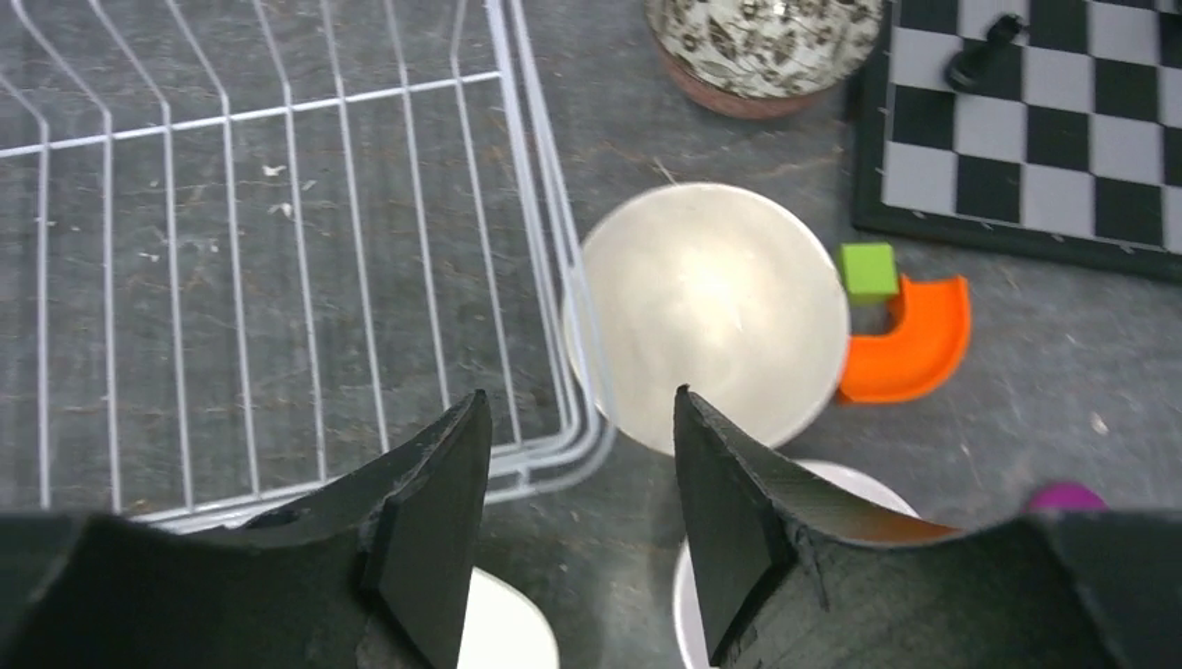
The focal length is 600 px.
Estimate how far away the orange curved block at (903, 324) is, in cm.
30.0
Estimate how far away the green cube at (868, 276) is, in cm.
29.0
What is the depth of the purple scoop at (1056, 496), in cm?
27.8
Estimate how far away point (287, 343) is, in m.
0.305
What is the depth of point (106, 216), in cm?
31.8
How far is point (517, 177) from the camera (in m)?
0.325
